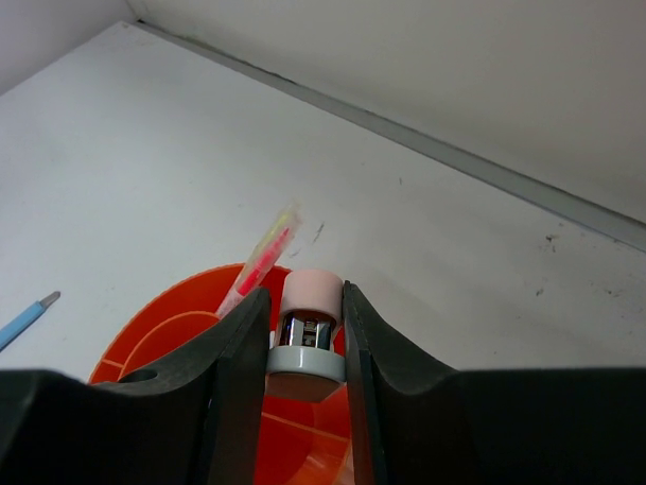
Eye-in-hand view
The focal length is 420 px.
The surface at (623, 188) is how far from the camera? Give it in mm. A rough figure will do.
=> 289 millimeters.
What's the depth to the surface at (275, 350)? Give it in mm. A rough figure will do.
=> 125 millimeters.
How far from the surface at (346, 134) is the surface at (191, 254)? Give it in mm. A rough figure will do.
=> 198 millimeters.
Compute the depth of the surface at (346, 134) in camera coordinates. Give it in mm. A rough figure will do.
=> 437 millimeters.
